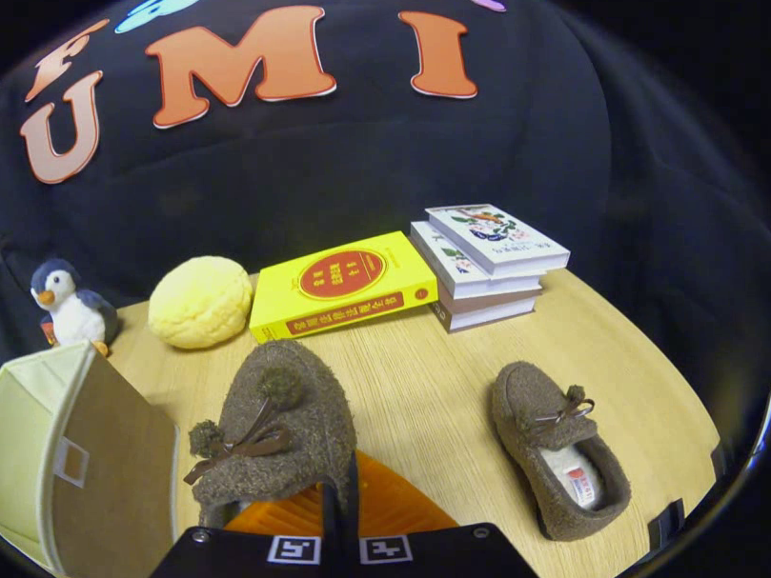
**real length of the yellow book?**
~266 millimeters.

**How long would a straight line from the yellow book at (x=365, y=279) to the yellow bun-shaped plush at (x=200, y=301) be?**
~234 millimeters.

